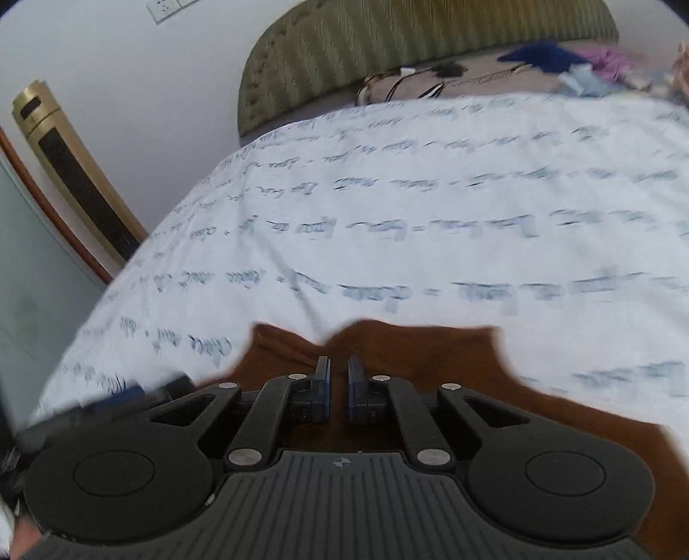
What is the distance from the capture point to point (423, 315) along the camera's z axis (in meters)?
0.204

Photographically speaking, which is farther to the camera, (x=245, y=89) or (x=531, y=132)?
(x=245, y=89)

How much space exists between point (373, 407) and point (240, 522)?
5.8cm

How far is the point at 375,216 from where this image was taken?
0.280 metres

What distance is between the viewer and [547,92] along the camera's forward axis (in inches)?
19.94

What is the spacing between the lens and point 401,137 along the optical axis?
13.89 inches

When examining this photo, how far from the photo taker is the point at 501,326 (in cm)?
18.0

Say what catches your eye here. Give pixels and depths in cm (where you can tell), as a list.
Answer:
- olive padded headboard (388, 56): 84.0 cm
- gold tower appliance (73, 181)
- garment (431, 353): 17.4 cm

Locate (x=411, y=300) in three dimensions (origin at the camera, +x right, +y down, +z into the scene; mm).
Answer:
(47, 8, 214)

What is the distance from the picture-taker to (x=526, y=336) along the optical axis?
0.555 ft

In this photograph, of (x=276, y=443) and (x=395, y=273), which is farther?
(x=395, y=273)

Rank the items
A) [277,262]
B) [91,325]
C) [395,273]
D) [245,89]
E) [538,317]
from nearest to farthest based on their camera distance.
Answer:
1. [538,317]
2. [395,273]
3. [277,262]
4. [91,325]
5. [245,89]

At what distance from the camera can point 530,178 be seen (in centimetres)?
24.9

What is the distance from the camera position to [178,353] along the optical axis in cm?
24.5

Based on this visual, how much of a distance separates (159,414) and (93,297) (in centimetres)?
123.2

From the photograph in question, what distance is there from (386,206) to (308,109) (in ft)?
2.632

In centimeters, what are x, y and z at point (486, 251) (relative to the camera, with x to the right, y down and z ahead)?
(10.7, -2.7, 21.9)

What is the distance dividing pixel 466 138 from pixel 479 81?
0.514 meters
